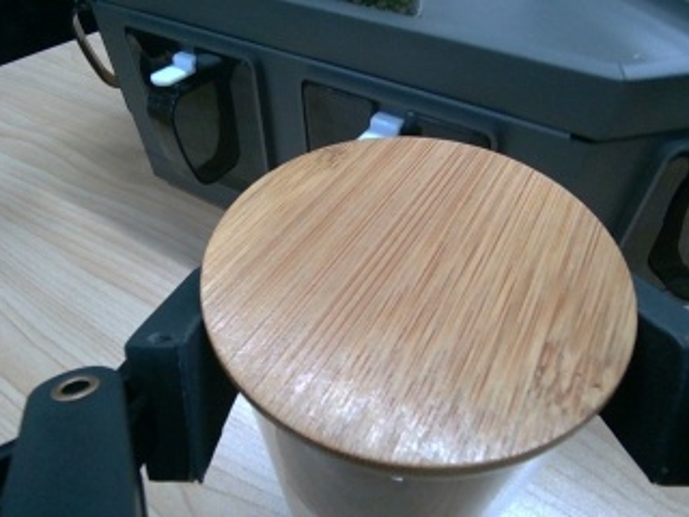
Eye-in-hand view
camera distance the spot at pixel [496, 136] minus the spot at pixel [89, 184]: -0.17 metres
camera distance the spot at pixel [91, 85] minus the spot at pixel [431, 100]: 0.27 metres
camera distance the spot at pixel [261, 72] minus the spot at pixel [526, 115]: 0.05 metres
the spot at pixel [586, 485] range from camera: 0.18 metres
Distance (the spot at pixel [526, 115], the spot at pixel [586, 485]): 0.14 metres
